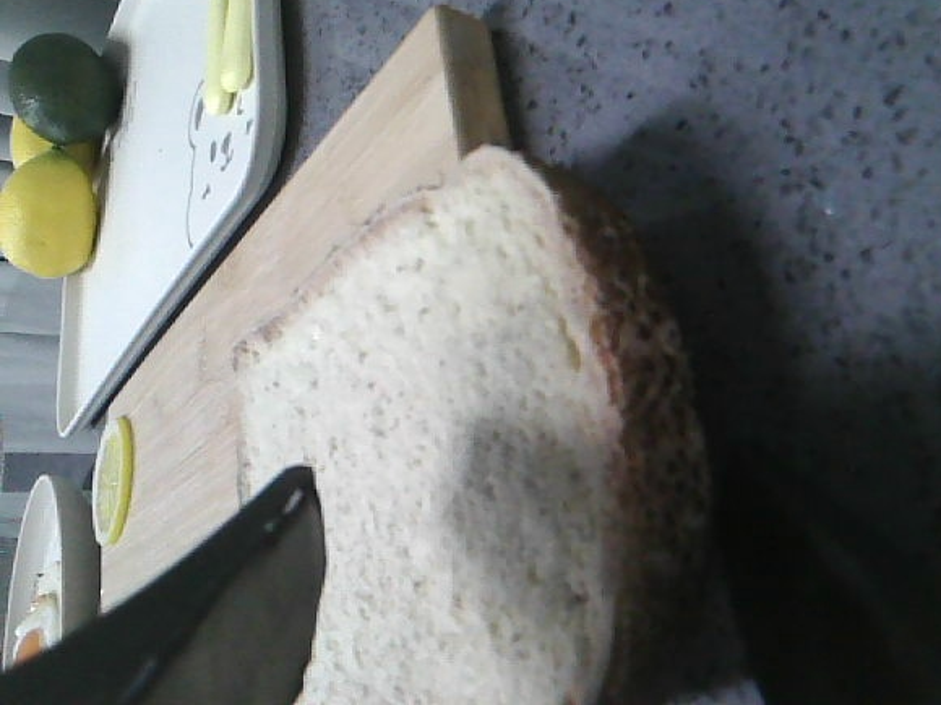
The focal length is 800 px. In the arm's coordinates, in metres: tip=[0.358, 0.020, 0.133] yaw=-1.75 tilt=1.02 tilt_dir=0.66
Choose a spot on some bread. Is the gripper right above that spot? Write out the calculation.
Bread: at (474, 376)
Going straight down, the gripper lands at: (542, 516)
Error right in the image ~ -0.016 m
Error up in the image ~ 0.022 m
Image right, in the arm's axes = (cos(yaw), sin(yaw)) = (cos(-1.75), sin(-1.75)) = (-0.178, -0.984)
Image up, in the arm's axes = (-sin(yaw), cos(yaw)) = (0.984, -0.178)
Move = error right * image right + error up * image up = -0.016 * (-0.178, -0.984) + 0.022 * (0.984, -0.178) = (0.024, 0.012) m
Target = tip + move = (0.358, 0.020) + (0.024, 0.012) = (0.382, 0.032) m
Length of the move = sqrt(0.024**2 + 0.012**2) = 0.027 m
Lined up (within 0.02 m)? 0.027 >= 0.02, so no
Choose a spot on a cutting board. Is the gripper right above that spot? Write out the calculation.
Cutting board: at (430, 106)
Going straight down, the gripper lands at: (542, 516)
Error right in the image ~ -0.056 m
Error up in the image ~ 0.094 m
Image right, in the arm's axes = (cos(yaw), sin(yaw)) = (cos(-1.75), sin(-1.75)) = (-0.178, -0.984)
Image up, in the arm's axes = (-sin(yaw), cos(yaw)) = (0.984, -0.178)
Move = error right * image right + error up * image up = -0.056 * (-0.178, -0.984) + 0.094 * (0.984, -0.178) = (0.102, 0.038) m
Target = tip + move = (0.358, 0.020) + (0.102, 0.038) = (0.460, 0.058) m
Length of the move = sqrt(0.102**2 + 0.038**2) = 0.109 m
Lined up (within 0.02 m)? 0.109 >= 0.02, so no
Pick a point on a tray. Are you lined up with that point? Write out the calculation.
Tray: at (189, 170)
Going straight down, the gripper lands at: (542, 516)
Error right in the image ~ -0.306 m
Error up in the image ~ 0.167 m
Image right, in the arm's axes = (cos(yaw), sin(yaw)) = (cos(-1.75), sin(-1.75)) = (-0.178, -0.984)
Image up, in the arm's axes = (-sin(yaw), cos(yaw)) = (0.984, -0.178)
Move = error right * image right + error up * image up = -0.306 * (-0.178, -0.984) + 0.167 * (0.984, -0.178) = (0.219, 0.271) m
Target = tip + move = (0.358, 0.020) + (0.219, 0.271) = (0.577, 0.291) m
Length of the move = sqrt(0.219**2 + 0.271**2) = 0.348 m
Lined up (within 0.02 m)? 0.348 >= 0.02, so no
